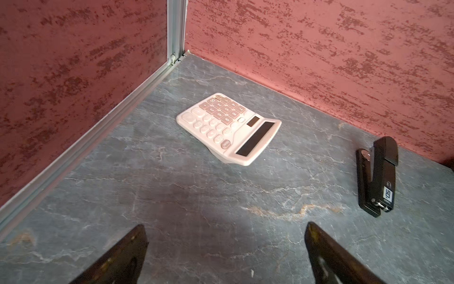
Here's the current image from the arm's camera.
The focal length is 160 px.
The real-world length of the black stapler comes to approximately 139 millimeters.
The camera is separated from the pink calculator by 260 millimeters.
